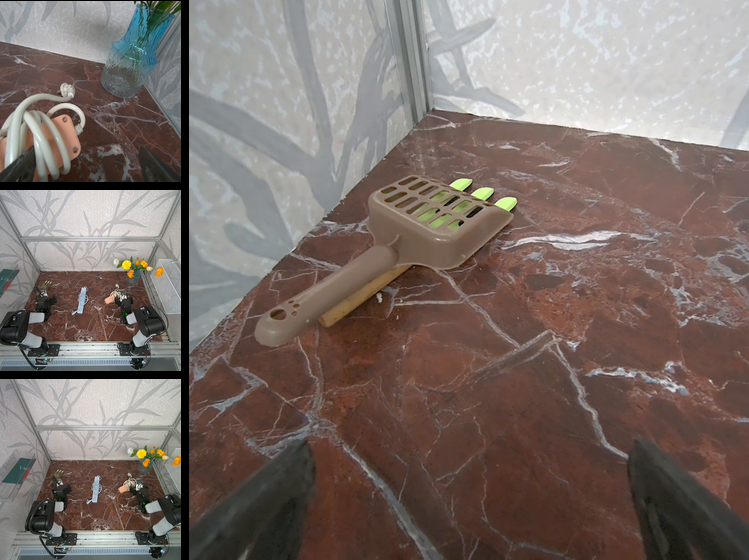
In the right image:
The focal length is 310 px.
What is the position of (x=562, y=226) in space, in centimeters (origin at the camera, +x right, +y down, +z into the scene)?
(8.1, -4.4, 27.0)

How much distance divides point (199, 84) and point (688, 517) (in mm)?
333

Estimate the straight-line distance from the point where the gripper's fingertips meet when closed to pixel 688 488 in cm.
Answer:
5.5

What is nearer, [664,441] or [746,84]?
[664,441]

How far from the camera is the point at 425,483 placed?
0.158 meters

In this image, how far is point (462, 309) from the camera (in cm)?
22.2

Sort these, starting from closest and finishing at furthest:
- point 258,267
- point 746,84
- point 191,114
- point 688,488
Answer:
point 688,488
point 191,114
point 258,267
point 746,84

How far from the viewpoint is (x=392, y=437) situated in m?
0.172

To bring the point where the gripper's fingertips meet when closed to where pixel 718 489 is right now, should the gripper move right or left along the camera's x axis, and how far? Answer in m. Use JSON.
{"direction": "right", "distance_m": 0.119}

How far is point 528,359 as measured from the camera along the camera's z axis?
19.6 cm

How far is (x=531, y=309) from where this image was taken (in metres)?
0.219

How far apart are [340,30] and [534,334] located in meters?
0.338

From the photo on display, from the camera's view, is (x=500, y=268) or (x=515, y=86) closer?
(x=500, y=268)

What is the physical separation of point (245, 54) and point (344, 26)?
0.119 m

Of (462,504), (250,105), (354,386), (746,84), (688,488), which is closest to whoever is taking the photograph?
(688,488)

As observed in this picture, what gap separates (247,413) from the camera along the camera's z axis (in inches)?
7.20

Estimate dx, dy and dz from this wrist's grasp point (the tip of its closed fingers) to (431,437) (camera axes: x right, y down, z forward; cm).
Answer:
(-2.1, 3.0, 7.5)

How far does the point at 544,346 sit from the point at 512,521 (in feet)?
0.295

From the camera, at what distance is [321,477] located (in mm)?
161

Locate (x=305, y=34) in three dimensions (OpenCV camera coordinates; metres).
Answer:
(-0.148, -0.209, 0.284)

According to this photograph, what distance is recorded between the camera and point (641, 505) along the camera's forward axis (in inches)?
3.43

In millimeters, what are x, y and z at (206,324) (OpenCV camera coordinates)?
(-218, 35, 261)

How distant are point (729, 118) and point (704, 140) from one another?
1.13 inches

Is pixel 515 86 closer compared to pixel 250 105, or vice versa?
pixel 250 105

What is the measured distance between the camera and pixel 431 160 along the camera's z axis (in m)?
0.347

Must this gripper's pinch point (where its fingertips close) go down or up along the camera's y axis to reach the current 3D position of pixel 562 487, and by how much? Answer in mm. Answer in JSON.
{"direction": "down", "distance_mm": 45}

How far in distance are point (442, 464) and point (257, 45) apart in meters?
0.319
